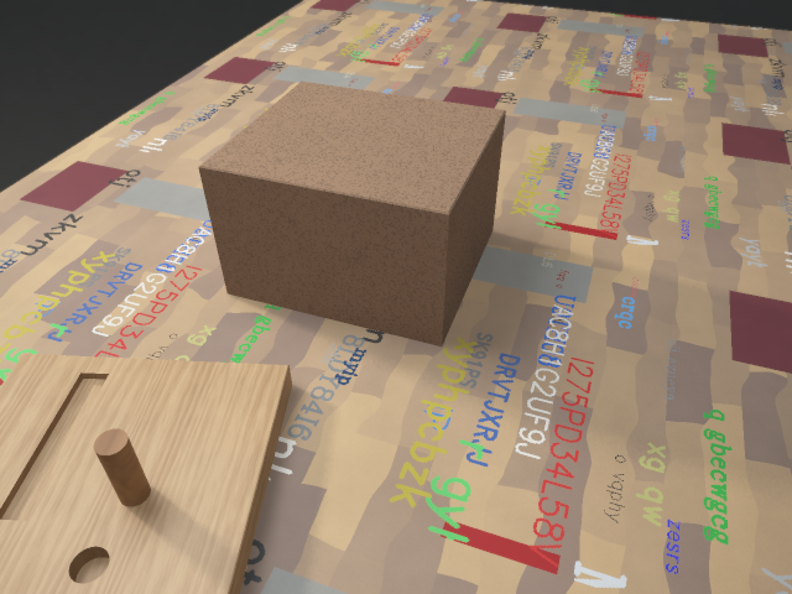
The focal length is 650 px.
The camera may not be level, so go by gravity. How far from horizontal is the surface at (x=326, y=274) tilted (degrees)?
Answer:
Roughly 90 deg
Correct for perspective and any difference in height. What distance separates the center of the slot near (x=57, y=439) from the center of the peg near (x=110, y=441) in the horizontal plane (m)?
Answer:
Roughly 0.05 m
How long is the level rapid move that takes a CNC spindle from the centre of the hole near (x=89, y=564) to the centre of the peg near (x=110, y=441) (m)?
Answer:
Roughly 0.03 m
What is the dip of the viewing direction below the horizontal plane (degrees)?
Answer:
Roughly 40 deg
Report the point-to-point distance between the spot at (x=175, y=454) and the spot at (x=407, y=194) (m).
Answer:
Roughly 0.16 m
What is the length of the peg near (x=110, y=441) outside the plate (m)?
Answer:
Roughly 0.03 m
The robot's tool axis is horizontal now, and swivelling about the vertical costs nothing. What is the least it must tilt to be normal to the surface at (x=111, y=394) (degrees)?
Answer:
Roughly 90 deg
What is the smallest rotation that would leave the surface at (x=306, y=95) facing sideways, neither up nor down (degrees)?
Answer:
Roughly 90 deg
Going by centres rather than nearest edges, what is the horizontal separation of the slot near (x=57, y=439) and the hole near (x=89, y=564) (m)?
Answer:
Roughly 0.07 m
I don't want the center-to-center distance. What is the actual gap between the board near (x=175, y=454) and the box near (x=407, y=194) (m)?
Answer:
Roughly 0.05 m
